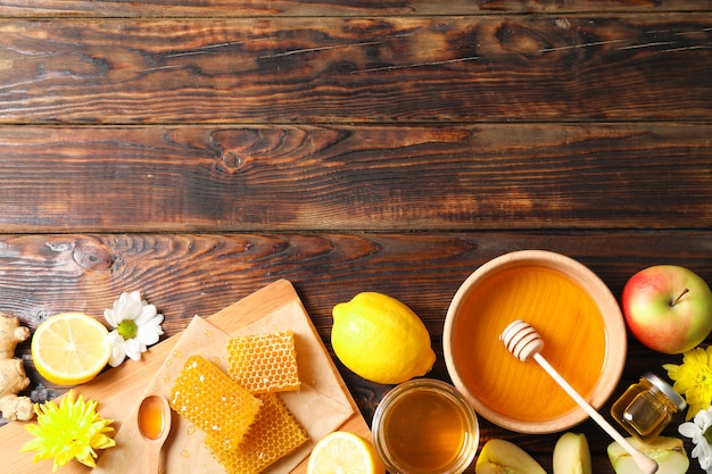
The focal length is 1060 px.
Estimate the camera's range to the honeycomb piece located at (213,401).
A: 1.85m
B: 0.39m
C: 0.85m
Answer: C
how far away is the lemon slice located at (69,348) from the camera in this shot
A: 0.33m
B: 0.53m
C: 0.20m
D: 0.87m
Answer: D
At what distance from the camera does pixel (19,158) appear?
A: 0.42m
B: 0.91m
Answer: B
